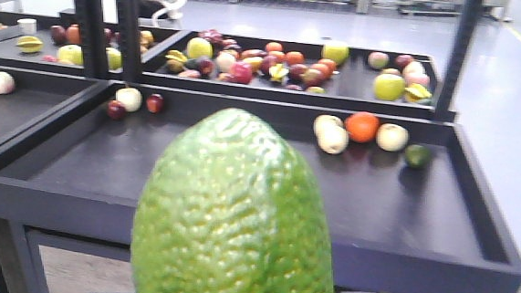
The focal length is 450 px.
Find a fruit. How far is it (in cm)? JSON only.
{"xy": [361, 125], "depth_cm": 135.4}
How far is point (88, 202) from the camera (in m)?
0.96
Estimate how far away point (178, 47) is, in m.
2.12
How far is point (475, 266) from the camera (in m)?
0.81
